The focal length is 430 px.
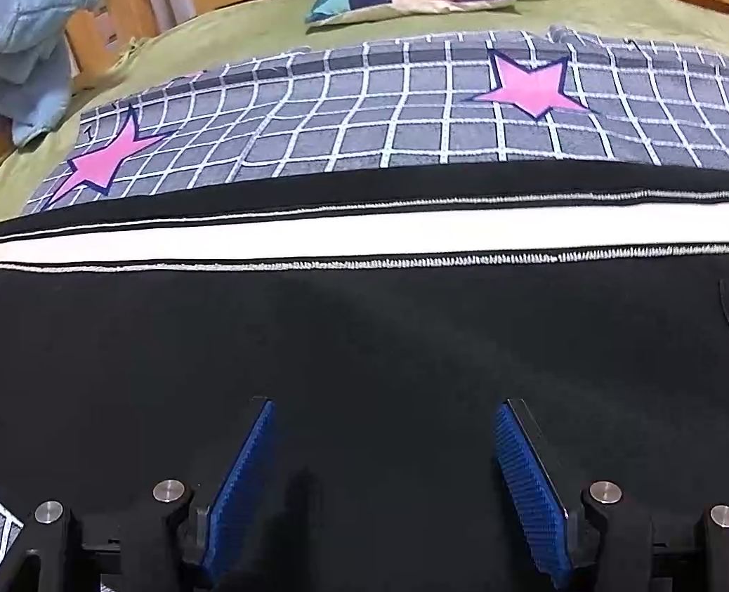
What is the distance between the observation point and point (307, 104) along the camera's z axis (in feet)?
1.322

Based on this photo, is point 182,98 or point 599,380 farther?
point 182,98

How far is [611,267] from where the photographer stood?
0.187m

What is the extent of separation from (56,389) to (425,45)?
434 mm

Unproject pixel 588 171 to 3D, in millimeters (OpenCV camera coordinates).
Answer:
(130, -73, 221)

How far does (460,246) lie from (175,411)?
0.157m

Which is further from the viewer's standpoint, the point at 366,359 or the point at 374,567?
the point at 366,359

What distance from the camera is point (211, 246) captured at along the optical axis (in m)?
0.246

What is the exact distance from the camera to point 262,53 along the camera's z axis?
0.618 meters

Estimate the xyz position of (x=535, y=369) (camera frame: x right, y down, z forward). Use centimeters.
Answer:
(6.9, 3.0, 16.5)

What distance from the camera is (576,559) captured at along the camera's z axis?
6.0 centimetres

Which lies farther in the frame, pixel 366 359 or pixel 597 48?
pixel 597 48

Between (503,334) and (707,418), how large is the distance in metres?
0.099

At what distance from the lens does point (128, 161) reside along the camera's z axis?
1.325ft

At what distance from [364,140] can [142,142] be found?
290 millimetres

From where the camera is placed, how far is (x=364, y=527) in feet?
0.438

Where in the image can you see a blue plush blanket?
[6, 22]

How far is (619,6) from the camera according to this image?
1.979 feet
